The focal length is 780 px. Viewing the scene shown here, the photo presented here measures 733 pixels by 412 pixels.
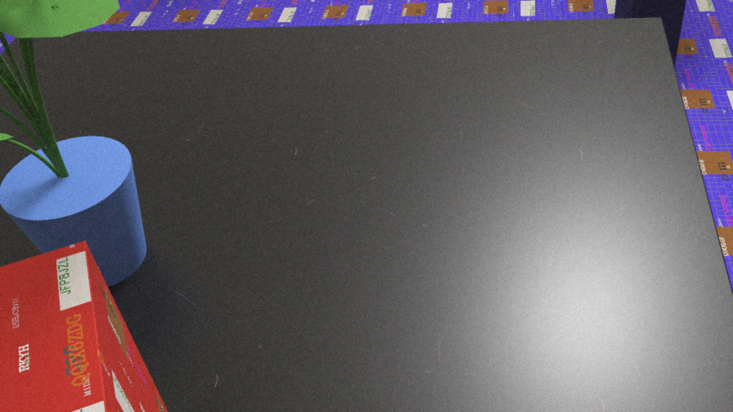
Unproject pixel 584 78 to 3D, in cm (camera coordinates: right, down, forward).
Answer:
(26.2, -15.4, 93.9)

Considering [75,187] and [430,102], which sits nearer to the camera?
[75,187]

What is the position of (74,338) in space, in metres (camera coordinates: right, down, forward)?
(-0.161, 0.073, 0.430)

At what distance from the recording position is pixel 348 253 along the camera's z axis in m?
0.758

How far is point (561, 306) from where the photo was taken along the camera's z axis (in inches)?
26.79

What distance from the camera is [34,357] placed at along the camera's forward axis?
0.423 meters

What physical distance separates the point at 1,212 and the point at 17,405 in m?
0.527

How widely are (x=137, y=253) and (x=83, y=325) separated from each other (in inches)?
13.24

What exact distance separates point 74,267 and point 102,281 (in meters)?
0.036

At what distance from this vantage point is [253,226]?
80.2cm

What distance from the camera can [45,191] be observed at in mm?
704

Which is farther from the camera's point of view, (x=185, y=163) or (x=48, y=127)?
(x=185, y=163)

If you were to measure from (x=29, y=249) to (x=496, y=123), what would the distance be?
52.5 centimetres

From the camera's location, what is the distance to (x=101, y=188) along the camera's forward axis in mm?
698

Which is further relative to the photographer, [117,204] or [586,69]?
[586,69]

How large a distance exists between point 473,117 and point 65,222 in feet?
1.513

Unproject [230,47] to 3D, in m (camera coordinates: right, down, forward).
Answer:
(-0.190, -0.221, 1.089)

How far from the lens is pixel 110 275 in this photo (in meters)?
0.749

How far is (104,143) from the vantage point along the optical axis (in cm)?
75.1

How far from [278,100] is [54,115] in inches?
11.58

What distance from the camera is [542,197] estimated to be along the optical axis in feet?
2.585
